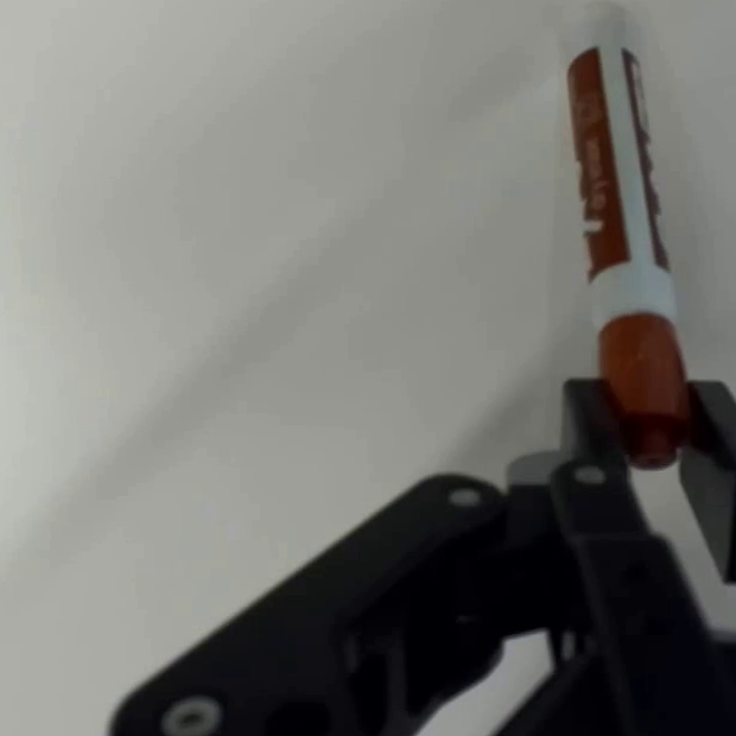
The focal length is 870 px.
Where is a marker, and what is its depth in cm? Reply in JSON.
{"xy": [633, 300], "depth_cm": 17.6}
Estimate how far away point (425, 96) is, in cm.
21.4
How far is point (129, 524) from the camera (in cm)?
19.2
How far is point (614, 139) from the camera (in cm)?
20.4
